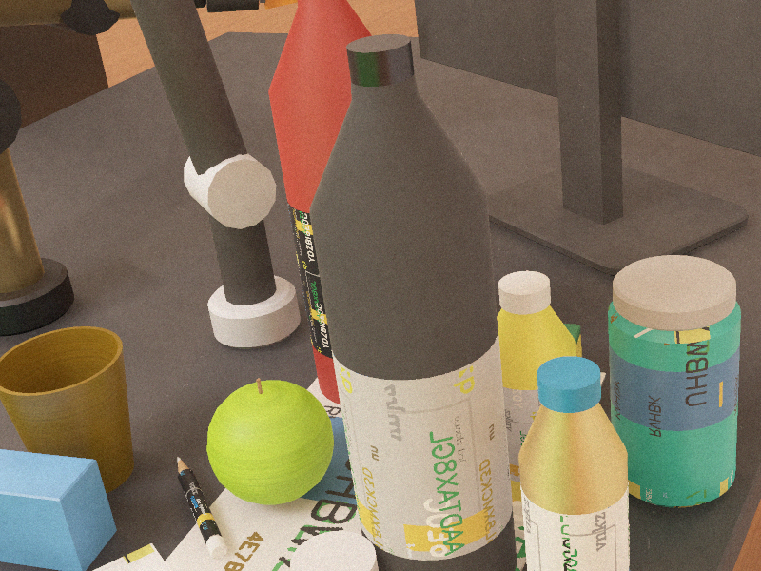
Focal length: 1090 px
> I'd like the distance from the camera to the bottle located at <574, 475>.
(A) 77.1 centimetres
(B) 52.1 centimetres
B
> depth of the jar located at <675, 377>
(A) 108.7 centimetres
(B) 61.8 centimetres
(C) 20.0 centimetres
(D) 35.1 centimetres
B
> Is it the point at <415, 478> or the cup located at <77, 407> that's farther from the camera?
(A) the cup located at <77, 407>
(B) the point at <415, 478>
A
